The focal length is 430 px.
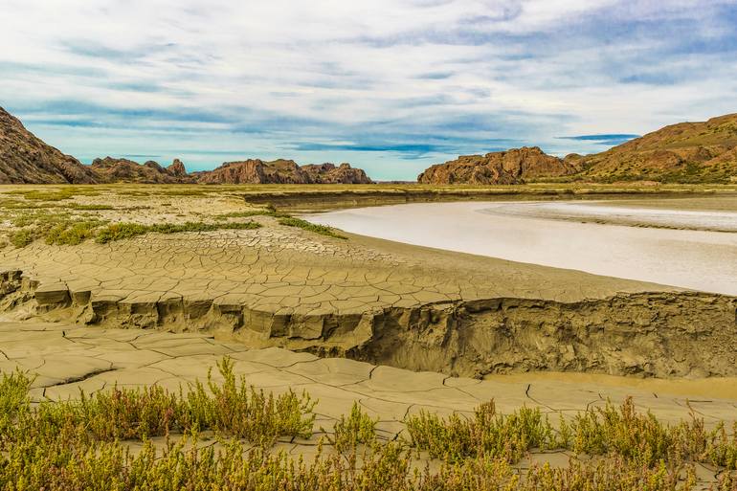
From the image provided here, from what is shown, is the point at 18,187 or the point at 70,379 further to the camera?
the point at 18,187

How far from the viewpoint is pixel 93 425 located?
309cm

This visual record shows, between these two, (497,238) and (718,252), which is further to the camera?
(497,238)

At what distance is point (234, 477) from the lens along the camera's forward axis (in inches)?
88.0

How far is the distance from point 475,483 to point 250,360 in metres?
3.95

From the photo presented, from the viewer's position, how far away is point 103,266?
1001 centimetres

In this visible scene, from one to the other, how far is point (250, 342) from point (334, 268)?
348cm

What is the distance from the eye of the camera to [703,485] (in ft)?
9.17

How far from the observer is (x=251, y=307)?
7.25 metres

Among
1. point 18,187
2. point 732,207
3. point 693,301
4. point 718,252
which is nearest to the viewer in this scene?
point 693,301

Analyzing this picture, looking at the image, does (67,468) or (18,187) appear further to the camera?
(18,187)

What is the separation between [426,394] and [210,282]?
5524mm

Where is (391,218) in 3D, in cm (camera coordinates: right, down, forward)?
(151, -172, 2755)

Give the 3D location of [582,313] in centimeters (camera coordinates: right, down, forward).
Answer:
(377, 120, 755)

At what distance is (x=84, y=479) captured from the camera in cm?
231

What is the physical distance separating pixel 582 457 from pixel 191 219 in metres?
16.2

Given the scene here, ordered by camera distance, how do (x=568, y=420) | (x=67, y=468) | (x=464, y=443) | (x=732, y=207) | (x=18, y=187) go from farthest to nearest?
(x=18, y=187) → (x=732, y=207) → (x=568, y=420) → (x=464, y=443) → (x=67, y=468)

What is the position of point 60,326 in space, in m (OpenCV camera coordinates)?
(-5.07, 1.34, 7.07)

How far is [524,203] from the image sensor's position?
1746 inches

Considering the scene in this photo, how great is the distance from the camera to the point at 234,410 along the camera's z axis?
332 cm

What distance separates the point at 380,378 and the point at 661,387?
435 centimetres

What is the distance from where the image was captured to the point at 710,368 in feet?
22.3

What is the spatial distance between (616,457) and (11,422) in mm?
4252
